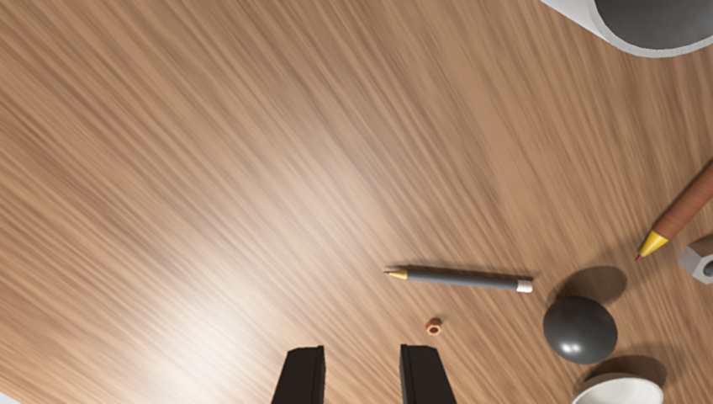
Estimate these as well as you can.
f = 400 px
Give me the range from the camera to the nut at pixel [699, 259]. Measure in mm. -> 323
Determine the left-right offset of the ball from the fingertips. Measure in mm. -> right by 179
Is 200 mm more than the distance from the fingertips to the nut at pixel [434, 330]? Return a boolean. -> False
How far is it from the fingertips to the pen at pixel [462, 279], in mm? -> 262
